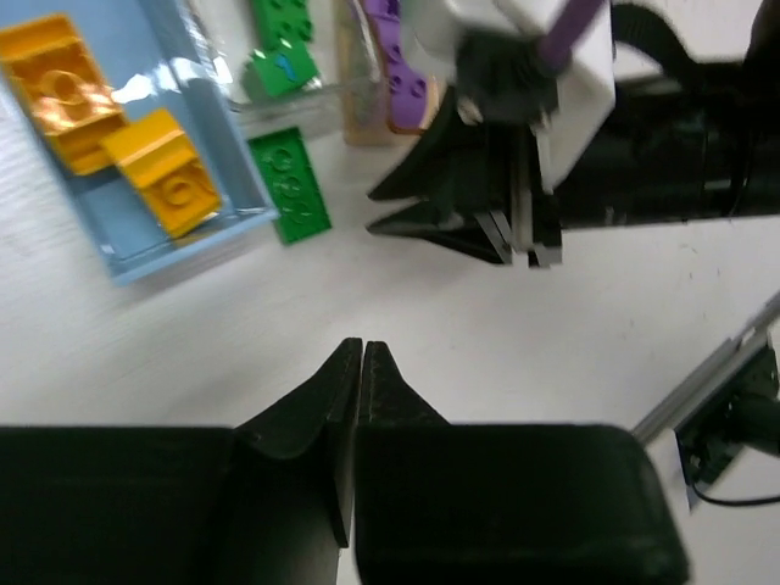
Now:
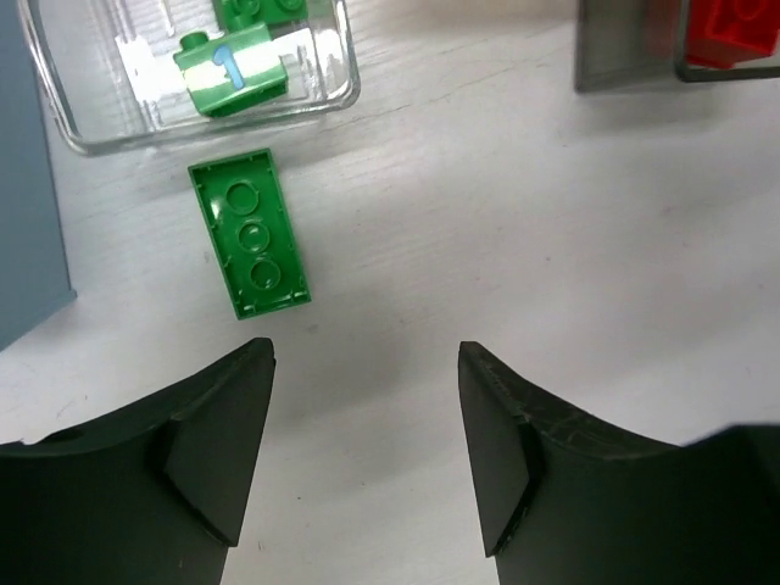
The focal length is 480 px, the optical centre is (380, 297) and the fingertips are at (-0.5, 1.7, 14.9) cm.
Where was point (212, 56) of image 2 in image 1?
[275, 61]
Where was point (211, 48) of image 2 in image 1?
[273, 57]
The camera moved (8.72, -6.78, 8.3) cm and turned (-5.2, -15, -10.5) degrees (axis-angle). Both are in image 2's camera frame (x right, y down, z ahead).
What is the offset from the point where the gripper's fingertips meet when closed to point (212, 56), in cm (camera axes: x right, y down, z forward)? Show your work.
Match in image 1: (275, 61)
Lens distortion: small
Corrected for the turn = (275, 61) rotated by (5.2, 15, 10.5) degrees = (450, 3)
Disparity in x = 450 − 212 = 238 px
Pixels from centre = 450 − 380 = 70 px
Depth = (focal length × move right − pixels from centre × move ahead) / disparity = (480 × 8.72 − 70 × 8.3) / 238 = (4185.6 − 581) / 238 = 3604.6 / 238 = 15.1 cm
Right of the camera = (x − centre x) × depth / focal length = (212 − 380) × 15.1 / 480 = -5.3 cm
Down from the camera = (y − centre y) × depth / focal length = (56 − 297) × 15.1 / 480 = -7.6 cm
From the fingertips = (right, down, depth) − fingertips = (-5.3, -7.6, 15.1) − (-0.5, 1.7, 14.9) = (-4.8, -9.3, 0.2) cm
If I closed now, would that point be between the fingertips? no
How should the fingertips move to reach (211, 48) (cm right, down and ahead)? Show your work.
Match in image 1: (273, 57)
Lens distortion: small
Corrected for the turn = (273, 57) rotated by (5.2, 15, 10.5) degrees = (449, -2)
Disparity in x = 449 − 211 = 238 px
Pixels from centre = 449 − 380 = 69 px
Depth = (focal length × move right − pixels from centre × move ahead) / disparity = (480 × 8.72 − 69 × 8.3) / 238 = (4185.6 − 572.7) / 238 = 3612.9 / 238 = 15.2 cm
Right of the camera = (x − centre x) × depth / focal length = (211 − 380) × 15.2 / 480 = -5.4 cm
Down from the camera = (y − centre y) × depth / focal length = (48 − 297) × 15.2 / 480 = -7.9 cm
From the fingertips = (right, down, depth) − fingertips = (-5.4, -7.9, 15.2) − (-0.5, 1.7, 14.9) = (-4.9, -9.6, 0.3) cm
If I closed now, would that point be between the fingertips? no
